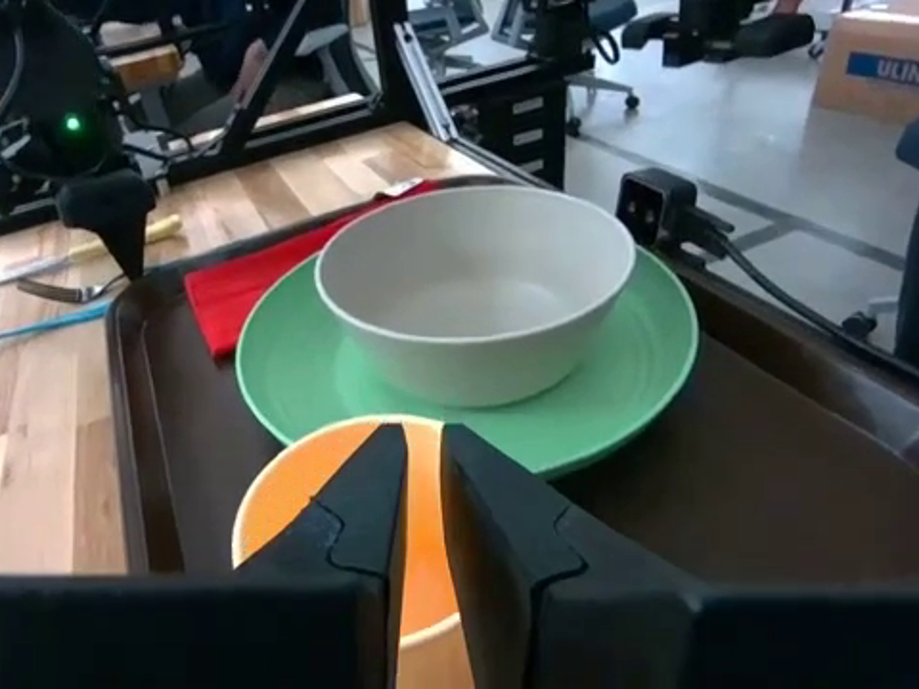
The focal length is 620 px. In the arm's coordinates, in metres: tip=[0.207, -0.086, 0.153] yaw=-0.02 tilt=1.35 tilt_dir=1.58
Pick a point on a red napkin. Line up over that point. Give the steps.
Red napkin: at (226, 288)
Going straight down, the gripper lands: below the picture
Gap right in the picture ≈ -0.147 m
Gap up in the picture ≈ 0.356 m
Picture right, in the arm's axes = (cos(yaw), sin(yaw)) = (cos(-0.02), sin(-0.02)) = (1.000, -0.020)
Picture up, in the arm's axes = (-sin(yaw), cos(yaw)) = (0.020, 1.000)
Move = gap right * picture right + gap up * picture up = -0.147 * (1.000, -0.020) + 0.356 * (0.020, 1.000) = (-0.140, 0.359) m
Goal = tip + move = (0.207, -0.086) + (-0.140, 0.359) = (0.067, 0.273) m
Length of the move = sqrt((-0.140)^2 + 0.359^2) = 0.385 m
Lined up before moving (within 0.02 m)? 0.385 >= 0.02, so no
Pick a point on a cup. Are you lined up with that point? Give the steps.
Cup: at (274, 506)
Going straight down, the gripper lands: below the picture
Gap right in the picture ≈ -0.055 m
Gap up in the picture ≈ 0.065 m
Picture right, in the arm's axes = (cos(yaw), sin(yaw)) = (cos(-0.02), sin(-0.02)) = (1.000, -0.020)
Picture up, in the arm's axes = (-sin(yaw), cos(yaw)) = (0.020, 1.000)
Move = gap right * picture right + gap up * picture up = -0.055 * (1.000, -0.020) + 0.065 * (0.020, 1.000) = (-0.054, 0.066) m
Goal = tip + move = (0.207, -0.086) + (-0.054, 0.066) = (0.153, -0.020) m
Length of the move = sqrt((-0.054)^2 + 0.066^2) = 0.085 m
Lined up (within 0.02 m)? 0.085 >= 0.02, so no
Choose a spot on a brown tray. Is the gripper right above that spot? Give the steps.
Brown tray: at (797, 479)
Going straight down, the gripper lands: below the picture
Gap right in the picture ≈ 0.160 m
Gap up in the picture ≈ 0.121 m
Picture right, in the arm's axes = (cos(yaw), sin(yaw)) = (cos(-0.02), sin(-0.02)) = (1.000, -0.020)
Picture up, in the arm's axes = (-sin(yaw), cos(yaw)) = (0.020, 1.000)
Move = gap right * picture right + gap up * picture up = 0.160 * (1.000, -0.020) + 0.121 * (0.020, 1.000) = (0.162, 0.118) m
Goal = tip + move = (0.207, -0.086) + (0.162, 0.118) = (0.369, 0.032) m
Length of the move = sqrt(0.162^2 + 0.118^2) = 0.200 m
Lined up (within 0.02 m)? 0.200 >= 0.02, so no
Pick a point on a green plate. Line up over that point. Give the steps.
Green plate: at (307, 381)
Going straight down, the gripper lands: below the picture
Gap right in the picture ≈ -0.072 m
Gap up in the picture ≈ 0.223 m
Picture right, in the arm's axes = (cos(yaw), sin(yaw)) = (cos(-0.02), sin(-0.02)) = (1.000, -0.020)
Picture up, in the arm's axes = (-sin(yaw), cos(yaw)) = (0.020, 1.000)
Move = gap right * picture right + gap up * picture up = -0.072 * (1.000, -0.020) + 0.223 * (0.020, 1.000) = (-0.068, 0.224) m
Goal = tip + move = (0.207, -0.086) + (-0.068, 0.224) = (0.139, 0.138) m
Length of the move = sqrt((-0.068)^2 + 0.224^2) = 0.234 m
Lined up before moving (within 0.02 m)? 0.234 >= 0.02, so no
